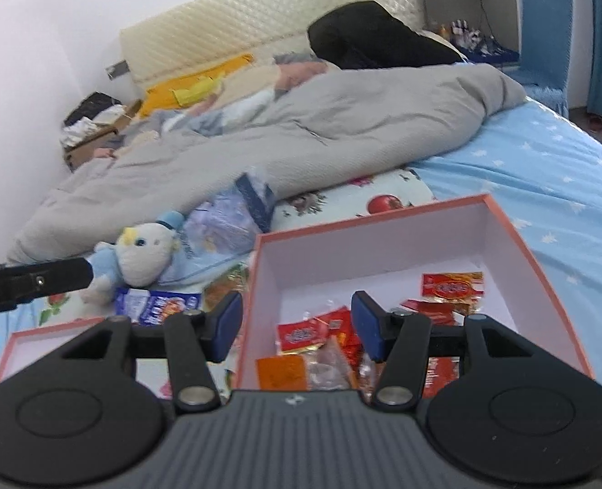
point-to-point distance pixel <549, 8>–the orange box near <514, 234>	1.59m
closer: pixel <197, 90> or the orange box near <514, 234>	the orange box near <514, 234>
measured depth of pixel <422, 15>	1.60m
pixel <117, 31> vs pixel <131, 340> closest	pixel <131, 340>
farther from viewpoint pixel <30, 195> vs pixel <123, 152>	pixel <30, 195>
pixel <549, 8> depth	0.99m
